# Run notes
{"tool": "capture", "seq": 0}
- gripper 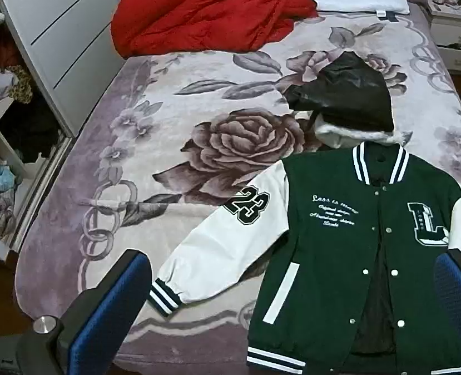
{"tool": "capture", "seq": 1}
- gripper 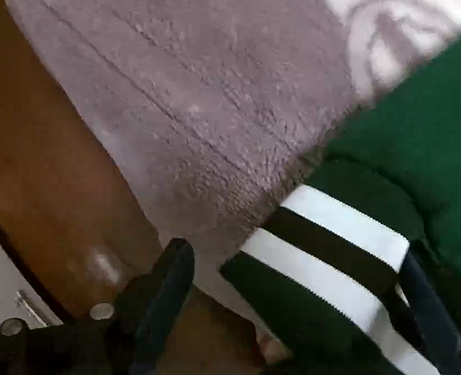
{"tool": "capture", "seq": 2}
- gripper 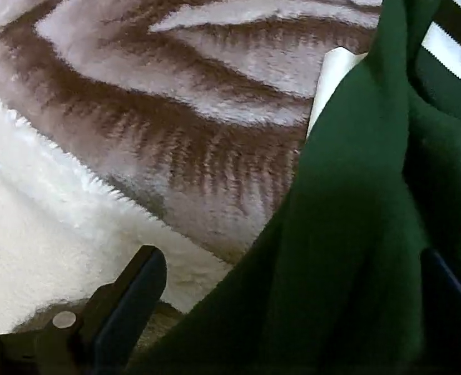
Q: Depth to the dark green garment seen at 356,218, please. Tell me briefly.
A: 11.3 cm, roughly.
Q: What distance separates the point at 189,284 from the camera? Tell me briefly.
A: Close to 14.2 cm.
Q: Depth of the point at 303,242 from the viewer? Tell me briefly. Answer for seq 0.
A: Maybe 81.3 cm.
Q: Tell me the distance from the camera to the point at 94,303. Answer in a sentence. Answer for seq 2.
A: That's 9.0 cm.
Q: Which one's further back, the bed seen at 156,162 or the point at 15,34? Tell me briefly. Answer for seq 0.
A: The point at 15,34, by depth.
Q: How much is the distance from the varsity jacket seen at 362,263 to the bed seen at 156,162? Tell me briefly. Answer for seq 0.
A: 67.1 cm or so.
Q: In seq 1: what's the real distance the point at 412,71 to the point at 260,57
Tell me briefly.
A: Best guess: 8.1 cm.
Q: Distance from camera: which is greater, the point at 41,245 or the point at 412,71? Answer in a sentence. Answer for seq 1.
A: The point at 41,245 is more distant.
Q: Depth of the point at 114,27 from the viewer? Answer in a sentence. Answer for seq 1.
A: It's roughly 17.3 cm from the lens.
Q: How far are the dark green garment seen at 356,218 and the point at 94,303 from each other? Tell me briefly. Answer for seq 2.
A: Roughly 8.9 cm in a straight line.
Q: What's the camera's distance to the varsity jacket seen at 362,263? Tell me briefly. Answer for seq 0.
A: Around 75.3 cm.
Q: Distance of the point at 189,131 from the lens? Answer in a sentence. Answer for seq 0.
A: It's about 111.0 cm away.
